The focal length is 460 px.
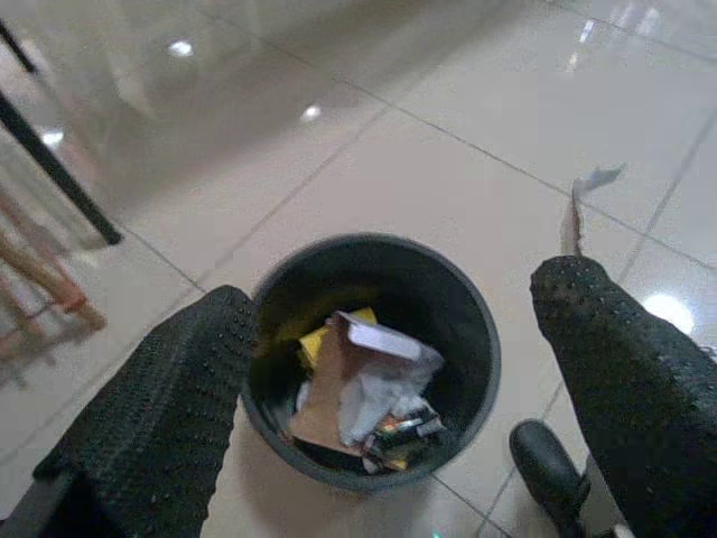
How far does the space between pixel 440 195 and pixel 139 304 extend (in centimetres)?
55.9

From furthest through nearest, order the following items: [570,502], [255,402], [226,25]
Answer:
[226,25], [570,502], [255,402]

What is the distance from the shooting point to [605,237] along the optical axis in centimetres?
79.6

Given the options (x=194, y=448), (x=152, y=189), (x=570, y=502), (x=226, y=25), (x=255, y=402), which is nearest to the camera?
(x=194, y=448)

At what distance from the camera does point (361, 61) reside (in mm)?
1015

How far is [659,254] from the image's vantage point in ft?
2.551

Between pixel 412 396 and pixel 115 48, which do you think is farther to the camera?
pixel 115 48

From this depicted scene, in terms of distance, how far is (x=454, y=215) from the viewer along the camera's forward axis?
82.6 centimetres

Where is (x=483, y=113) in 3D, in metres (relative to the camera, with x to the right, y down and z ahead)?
(0.252, -0.322, 0.940)

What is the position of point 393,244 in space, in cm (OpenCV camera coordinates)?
(3.4, -2.6, 49.0)

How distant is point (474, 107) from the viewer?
0.948 meters

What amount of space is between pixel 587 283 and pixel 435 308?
45.7 cm

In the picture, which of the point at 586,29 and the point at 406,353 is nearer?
the point at 406,353

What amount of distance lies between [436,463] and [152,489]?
355 millimetres

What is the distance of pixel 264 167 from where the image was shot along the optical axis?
88.0 centimetres

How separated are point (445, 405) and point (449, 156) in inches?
20.55

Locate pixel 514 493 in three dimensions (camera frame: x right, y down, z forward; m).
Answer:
(0.202, 0.298, 0.598)

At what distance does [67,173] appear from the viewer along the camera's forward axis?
671mm

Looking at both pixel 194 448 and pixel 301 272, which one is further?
pixel 301 272

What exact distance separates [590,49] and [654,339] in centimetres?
118.5

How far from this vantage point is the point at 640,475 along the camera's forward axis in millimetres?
66

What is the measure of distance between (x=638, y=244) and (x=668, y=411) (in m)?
0.852

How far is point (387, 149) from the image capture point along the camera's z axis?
35.41 inches
